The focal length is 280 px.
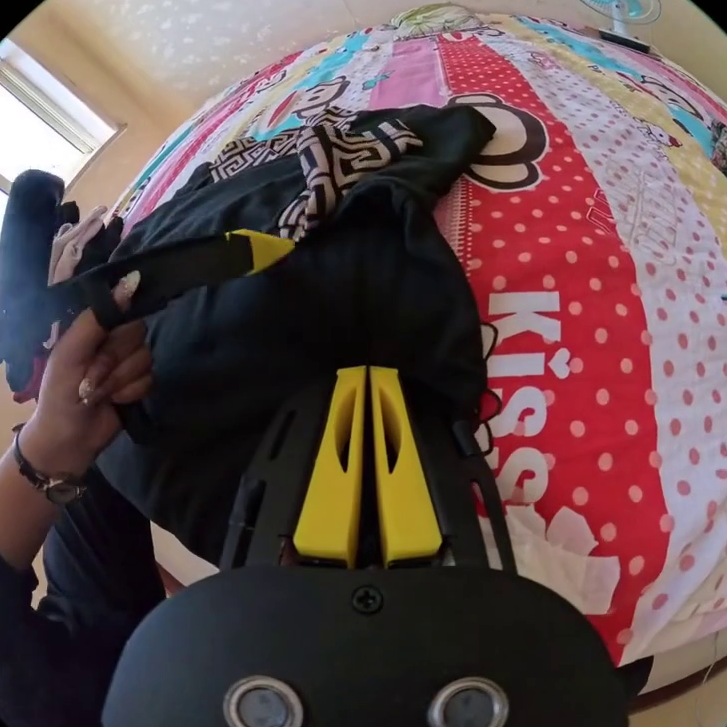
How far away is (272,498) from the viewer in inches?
2.62

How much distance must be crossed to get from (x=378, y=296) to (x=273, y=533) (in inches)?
5.96

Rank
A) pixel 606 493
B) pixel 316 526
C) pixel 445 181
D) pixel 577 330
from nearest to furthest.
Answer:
pixel 316 526 < pixel 606 493 < pixel 577 330 < pixel 445 181

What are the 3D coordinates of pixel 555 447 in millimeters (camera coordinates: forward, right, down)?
(120, 99, 42)

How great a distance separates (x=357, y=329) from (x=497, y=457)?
11.3cm

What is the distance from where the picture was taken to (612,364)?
12.3 cm

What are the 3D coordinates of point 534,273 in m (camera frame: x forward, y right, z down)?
(0.162, 0.114, -0.062)

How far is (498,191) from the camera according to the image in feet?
0.668

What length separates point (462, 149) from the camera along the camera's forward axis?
0.218 metres

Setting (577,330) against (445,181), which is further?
(445,181)

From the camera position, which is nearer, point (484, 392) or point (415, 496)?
point (415, 496)

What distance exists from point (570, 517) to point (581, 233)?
0.196 meters

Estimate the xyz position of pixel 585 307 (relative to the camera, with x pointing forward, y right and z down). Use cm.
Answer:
(14.1, 13.9, -3.7)

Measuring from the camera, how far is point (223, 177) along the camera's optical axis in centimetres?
37.4

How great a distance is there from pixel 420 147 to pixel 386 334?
8.54 inches

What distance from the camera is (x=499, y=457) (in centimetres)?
12.9

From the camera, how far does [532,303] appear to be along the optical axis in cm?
15.4

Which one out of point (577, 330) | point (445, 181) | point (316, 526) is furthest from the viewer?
point (445, 181)

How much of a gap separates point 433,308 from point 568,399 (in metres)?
0.093

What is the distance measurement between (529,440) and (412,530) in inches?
3.94

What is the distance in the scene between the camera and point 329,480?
7.2 cm

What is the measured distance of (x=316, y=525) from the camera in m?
0.061

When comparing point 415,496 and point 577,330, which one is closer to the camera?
point 415,496
